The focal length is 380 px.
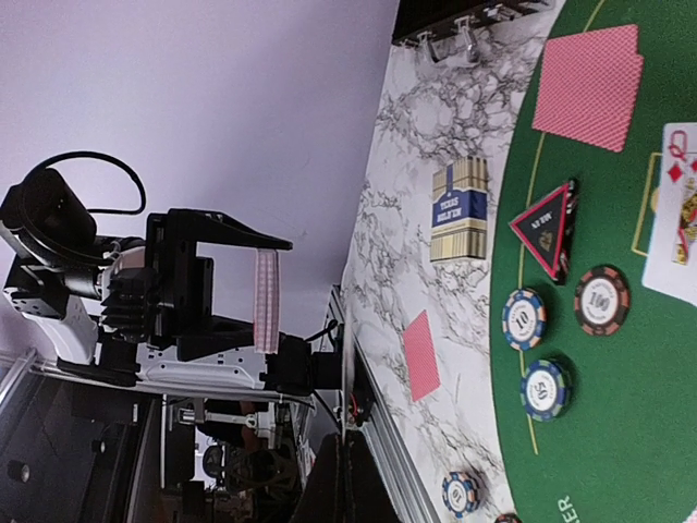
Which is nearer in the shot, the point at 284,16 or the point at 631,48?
the point at 631,48

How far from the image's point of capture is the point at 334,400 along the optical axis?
2.160ft

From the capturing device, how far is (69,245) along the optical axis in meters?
0.227

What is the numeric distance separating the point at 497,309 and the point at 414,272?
15.9cm

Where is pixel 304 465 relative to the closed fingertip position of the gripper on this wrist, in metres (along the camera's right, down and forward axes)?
(-0.093, 0.487, 0.782)

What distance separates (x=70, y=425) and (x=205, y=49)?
4996 millimetres

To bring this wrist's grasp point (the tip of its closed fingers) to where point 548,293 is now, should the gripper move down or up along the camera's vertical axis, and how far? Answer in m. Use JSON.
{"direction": "up", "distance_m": 0.029}

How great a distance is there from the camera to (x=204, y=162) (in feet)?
2.060

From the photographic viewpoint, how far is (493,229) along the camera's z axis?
0.292 meters

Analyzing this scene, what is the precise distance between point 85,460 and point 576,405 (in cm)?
531.3

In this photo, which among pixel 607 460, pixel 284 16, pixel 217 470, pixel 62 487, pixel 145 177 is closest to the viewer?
pixel 607 460

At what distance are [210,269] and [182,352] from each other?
80mm

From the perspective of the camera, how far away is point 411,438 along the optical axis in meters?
0.380

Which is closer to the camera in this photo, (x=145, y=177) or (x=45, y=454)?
(x=145, y=177)

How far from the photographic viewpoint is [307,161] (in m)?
0.667

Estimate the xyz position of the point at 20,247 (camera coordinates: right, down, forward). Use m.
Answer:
(-0.247, -0.008, 0.217)

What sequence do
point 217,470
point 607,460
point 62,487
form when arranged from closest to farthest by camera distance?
point 607,460, point 217,470, point 62,487

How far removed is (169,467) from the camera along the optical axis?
0.895 metres

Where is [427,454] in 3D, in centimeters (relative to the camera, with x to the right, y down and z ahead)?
(9.0, 20.1, 34.3)

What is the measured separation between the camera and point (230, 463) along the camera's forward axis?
2.514 meters

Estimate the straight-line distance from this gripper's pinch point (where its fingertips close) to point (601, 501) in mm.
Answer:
178

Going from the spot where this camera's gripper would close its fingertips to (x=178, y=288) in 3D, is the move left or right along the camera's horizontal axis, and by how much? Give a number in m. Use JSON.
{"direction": "left", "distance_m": 0.116}

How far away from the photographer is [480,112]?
0.320m

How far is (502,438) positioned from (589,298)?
0.419 ft

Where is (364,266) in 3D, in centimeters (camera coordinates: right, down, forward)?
(4.0, 1.2, 60.2)

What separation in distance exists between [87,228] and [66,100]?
482mm

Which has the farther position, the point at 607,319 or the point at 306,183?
the point at 306,183
